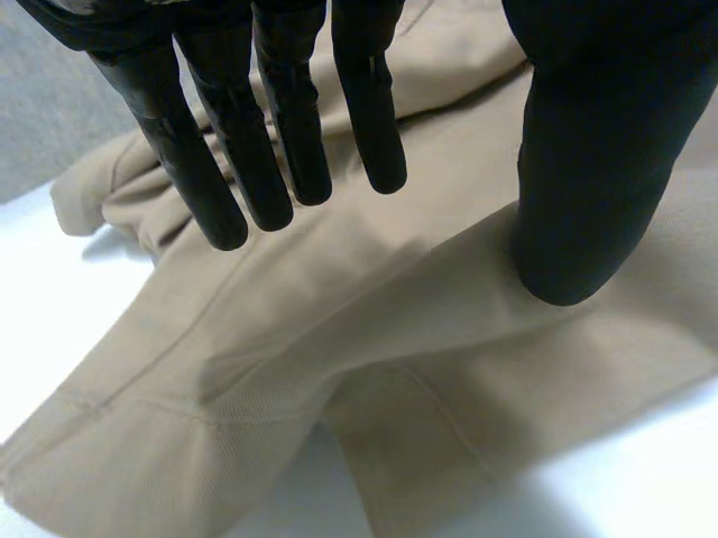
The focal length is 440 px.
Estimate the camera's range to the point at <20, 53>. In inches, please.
22.4 in.

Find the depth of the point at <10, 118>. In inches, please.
23.4 in.

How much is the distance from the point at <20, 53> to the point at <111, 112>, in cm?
11.7 cm.

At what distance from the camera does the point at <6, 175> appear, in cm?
61.7 cm.

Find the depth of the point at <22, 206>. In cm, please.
56.9 cm.

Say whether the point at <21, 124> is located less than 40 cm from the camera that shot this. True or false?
False.

